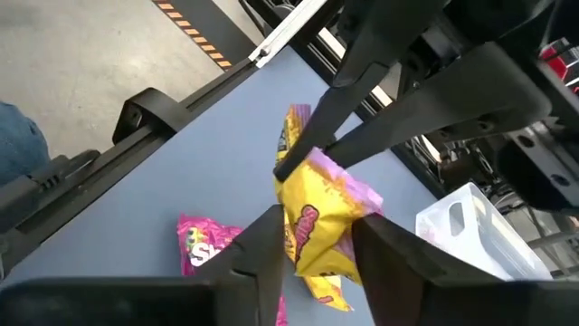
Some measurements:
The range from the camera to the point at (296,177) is 10 centimeters.
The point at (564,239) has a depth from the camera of 286 centimeters.
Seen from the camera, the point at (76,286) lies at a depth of 3 centimeters.
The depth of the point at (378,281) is 8 centimeters.
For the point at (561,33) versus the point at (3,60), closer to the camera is the point at (561,33).
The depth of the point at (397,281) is 7 centimeters.
